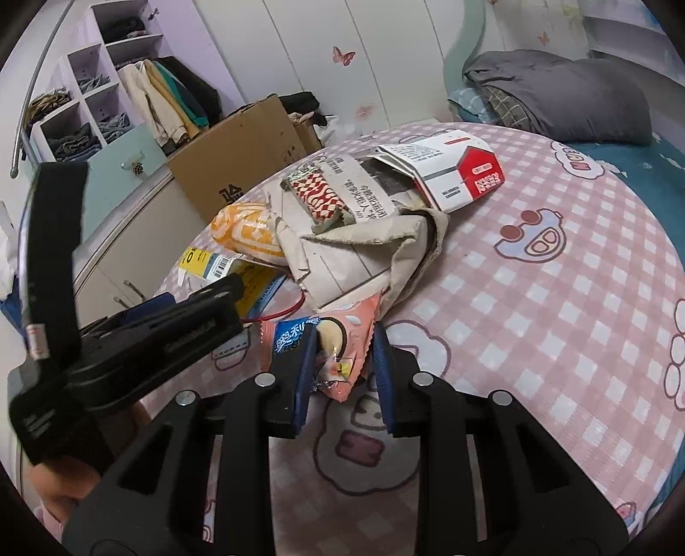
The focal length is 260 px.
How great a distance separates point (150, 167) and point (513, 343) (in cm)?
126.2

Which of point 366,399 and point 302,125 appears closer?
point 366,399

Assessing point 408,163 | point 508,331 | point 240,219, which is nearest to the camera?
point 508,331

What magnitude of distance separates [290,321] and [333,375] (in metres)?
0.035

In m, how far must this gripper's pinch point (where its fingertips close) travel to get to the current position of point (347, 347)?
0.017

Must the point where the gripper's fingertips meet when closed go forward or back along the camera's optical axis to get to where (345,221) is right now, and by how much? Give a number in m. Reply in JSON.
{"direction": "forward", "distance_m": 0.030}

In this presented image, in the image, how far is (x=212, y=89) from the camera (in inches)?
42.62

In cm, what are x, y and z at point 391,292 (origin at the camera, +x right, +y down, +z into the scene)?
(2.5, 1.5, 13.4)

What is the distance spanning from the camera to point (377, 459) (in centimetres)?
9.5

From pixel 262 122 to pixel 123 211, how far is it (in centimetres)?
64.1

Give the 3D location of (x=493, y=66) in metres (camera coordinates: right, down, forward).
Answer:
(0.689, -0.906, 0.813)

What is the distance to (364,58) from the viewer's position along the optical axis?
1082 millimetres

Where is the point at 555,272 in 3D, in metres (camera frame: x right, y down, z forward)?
(0.129, 0.006, 0.123)

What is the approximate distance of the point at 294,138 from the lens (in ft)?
3.332

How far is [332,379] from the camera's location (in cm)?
10.5

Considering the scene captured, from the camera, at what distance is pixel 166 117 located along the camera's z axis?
2.761 feet

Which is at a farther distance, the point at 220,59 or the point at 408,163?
the point at 220,59

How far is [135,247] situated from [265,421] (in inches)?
37.51

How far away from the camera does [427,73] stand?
1.104 metres

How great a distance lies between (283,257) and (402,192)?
0.095 m

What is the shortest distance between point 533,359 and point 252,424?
0.407ft

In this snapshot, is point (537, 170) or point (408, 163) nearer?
point (408, 163)

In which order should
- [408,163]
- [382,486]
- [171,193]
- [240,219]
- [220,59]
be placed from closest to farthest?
[382,486] → [408,163] → [240,219] → [171,193] → [220,59]

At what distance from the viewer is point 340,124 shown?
1221mm

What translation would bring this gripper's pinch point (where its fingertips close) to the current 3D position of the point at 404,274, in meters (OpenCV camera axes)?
(0.030, -0.031, 0.005)

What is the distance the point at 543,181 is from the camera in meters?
0.178

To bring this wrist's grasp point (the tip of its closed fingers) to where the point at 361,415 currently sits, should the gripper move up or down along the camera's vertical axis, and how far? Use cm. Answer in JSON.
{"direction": "down", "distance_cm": 3.9}
